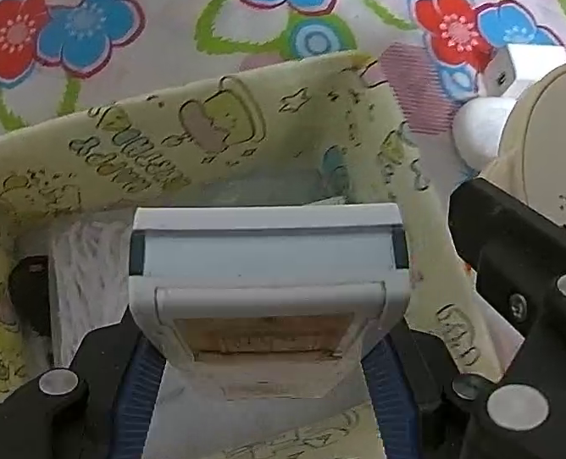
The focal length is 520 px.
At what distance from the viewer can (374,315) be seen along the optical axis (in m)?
0.079

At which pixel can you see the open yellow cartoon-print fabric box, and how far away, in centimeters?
(170,135), 20.2 centimeters

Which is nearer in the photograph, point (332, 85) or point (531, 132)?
point (531, 132)

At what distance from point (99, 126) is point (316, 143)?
0.109 m

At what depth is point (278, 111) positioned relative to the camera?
0.687 ft

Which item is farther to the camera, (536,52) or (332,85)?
(536,52)

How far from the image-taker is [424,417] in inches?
2.77

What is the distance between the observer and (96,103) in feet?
0.927

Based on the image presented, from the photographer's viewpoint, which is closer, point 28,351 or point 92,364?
point 92,364

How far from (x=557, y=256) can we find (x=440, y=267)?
101mm

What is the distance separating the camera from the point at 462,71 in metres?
0.314

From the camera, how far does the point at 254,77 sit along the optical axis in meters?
0.190

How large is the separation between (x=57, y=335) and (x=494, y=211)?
0.653ft

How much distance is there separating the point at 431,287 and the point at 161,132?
0.119 metres

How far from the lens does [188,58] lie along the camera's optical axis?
0.966 feet

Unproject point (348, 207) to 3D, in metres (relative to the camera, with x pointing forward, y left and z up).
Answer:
(0.080, -0.010, 0.003)

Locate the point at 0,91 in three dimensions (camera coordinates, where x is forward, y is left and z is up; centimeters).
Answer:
(27.8, 17.4, 8.0)

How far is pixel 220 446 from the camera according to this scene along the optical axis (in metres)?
0.240
